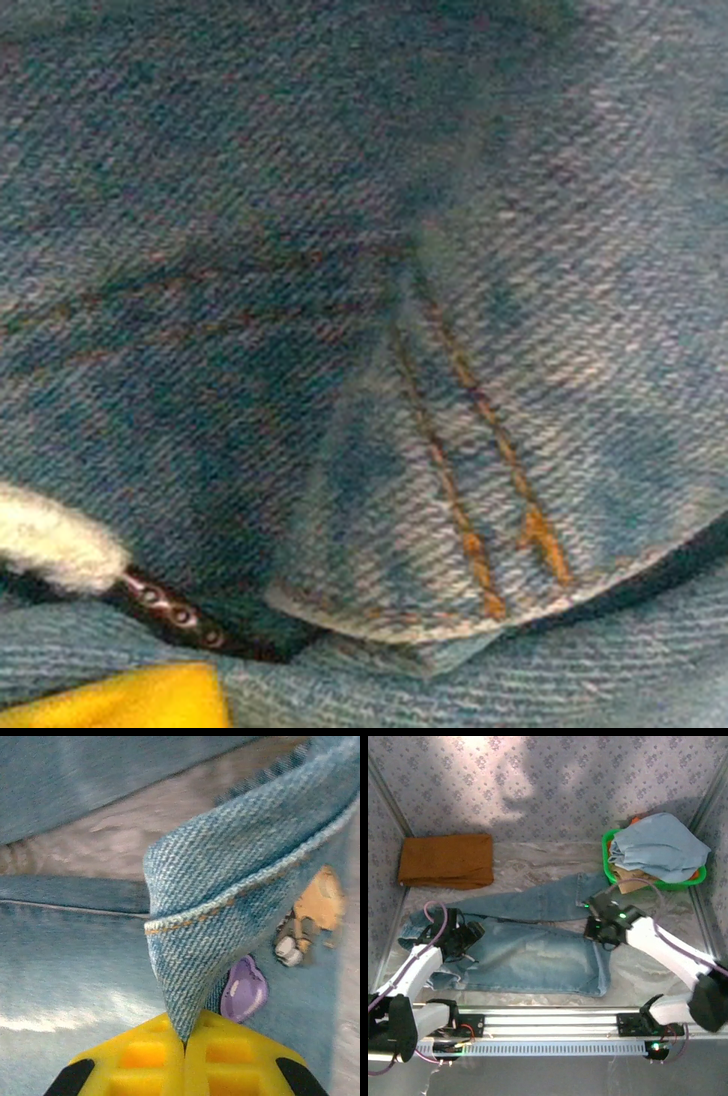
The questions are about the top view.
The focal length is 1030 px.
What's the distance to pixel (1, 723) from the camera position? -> Roughly 3.3 inches.
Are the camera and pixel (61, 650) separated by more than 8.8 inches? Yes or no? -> No.
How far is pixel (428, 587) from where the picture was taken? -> Roughly 3.5 inches.
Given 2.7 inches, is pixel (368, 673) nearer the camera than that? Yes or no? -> No.
